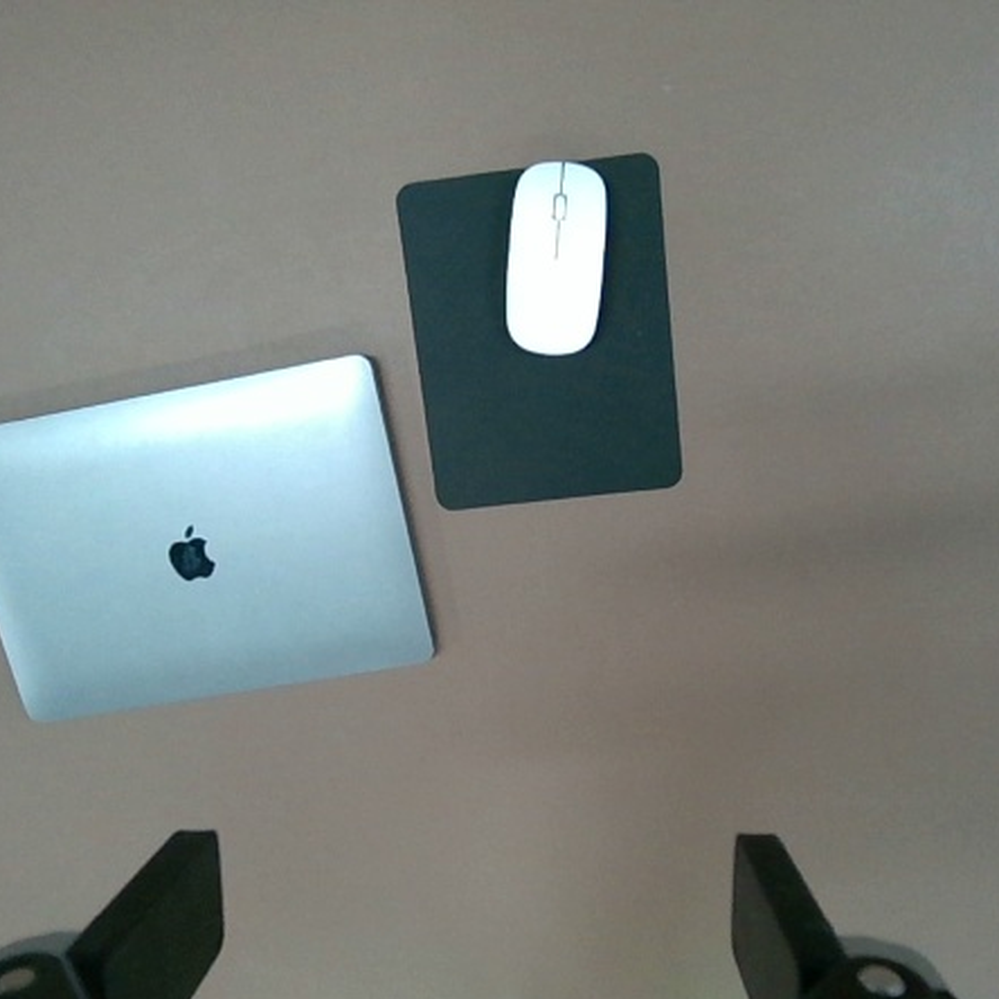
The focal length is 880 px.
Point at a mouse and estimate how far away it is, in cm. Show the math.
Position in the image: (561, 203)
Opposite edges: (551, 355), (560, 163)
Apparent span = sqrt((560 - 551)**2 + (355 - 163)**2) = 192 px
Physical span ~ 11.2 cm
Distance from the camera = focal length * physical span / apparent span = 880 * 11.2 / 192 = 51.3 cm
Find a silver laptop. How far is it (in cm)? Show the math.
Position in the image: (196, 541)
Opposite edges: (155, 393), (215, 694)
Apparent span = sqrt((215 - 155)**2 + (694 - 393)**2) = 307 px
Physical span ~ 21.2 cm
Distance from the camera = focal length * physical span / apparent span = 880 * 21.2 / 307 = 60.8 cm
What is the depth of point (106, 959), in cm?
11.4
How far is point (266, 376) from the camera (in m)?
0.564
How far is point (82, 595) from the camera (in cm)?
60.6
